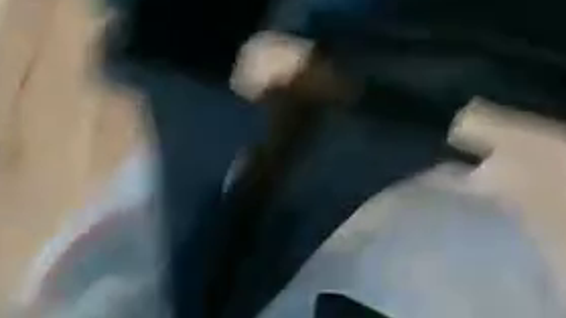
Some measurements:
### What distance separates point <140, 235> from the camera? In cm, please. Leave out the unit.
22.9

### What distance separates point <437, 246> from the camera? In cm, please. Leave out the unit.
30.1

### What distance separates point <266, 185> from the camera? In cm, please. Leave out the unit.
15.3

